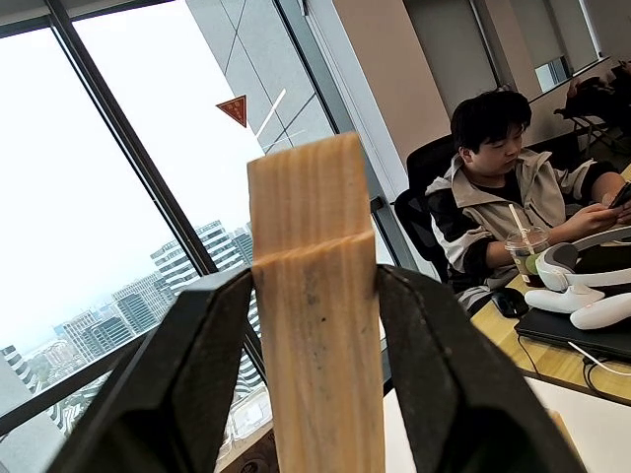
**Question:** What's the 3D distance the point at (193, 371) to the point at (14, 60)?
A: 192 cm
B: 106 cm
C: 346 cm
**Answer:** A: 192 cm

**Question:** From the camera, how far is the point at (382, 80)?
A: 47 cm
B: 104 cm
C: 70 cm
D: 154 cm
**Answer:** D: 154 cm

**Question:** Am I right that the point at (93, 339) is closer to the camera than the point at (276, 278), or not?
A: No
B: Yes
**Answer:** A: No

**Question:** What distance is the point at (193, 371) from the camera at?
A: 2 cm
B: 1 cm
C: 3 cm
D: 6 cm
**Answer:** D: 6 cm

**Question:** Estimate the camera's range to the point at (14, 60).
A: 123 cm
B: 59 cm
**Answer:** A: 123 cm

**Question:** What distance separates the point at (112, 145) from the camera?
A: 947 cm
B: 140 cm
C: 264 cm
D: 500 cm
**Answer:** B: 140 cm

